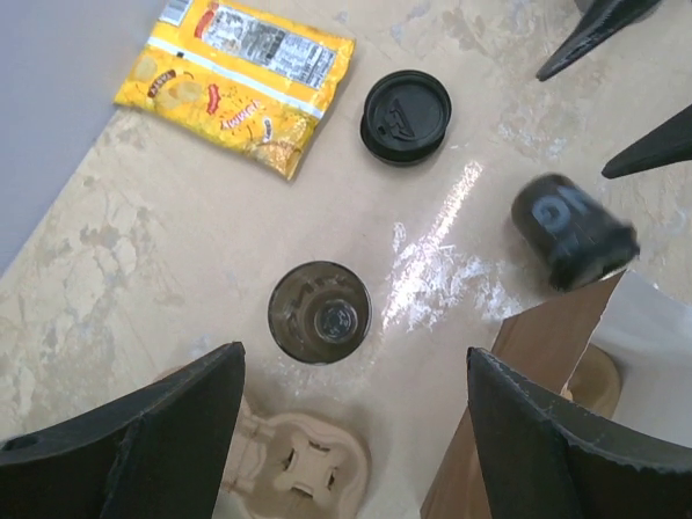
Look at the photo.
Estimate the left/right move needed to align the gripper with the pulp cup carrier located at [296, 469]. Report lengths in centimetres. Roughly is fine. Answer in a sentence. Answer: The lateral offset of the pulp cup carrier located at [296, 469] from the gripper fingertips is 7 centimetres left.
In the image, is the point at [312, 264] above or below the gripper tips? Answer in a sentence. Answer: In the image, the point at [312, 264] is above the gripper tips.
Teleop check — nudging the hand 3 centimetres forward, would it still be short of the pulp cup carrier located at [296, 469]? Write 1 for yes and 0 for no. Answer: 1
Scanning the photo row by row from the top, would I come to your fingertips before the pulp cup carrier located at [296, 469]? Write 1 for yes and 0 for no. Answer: 1.
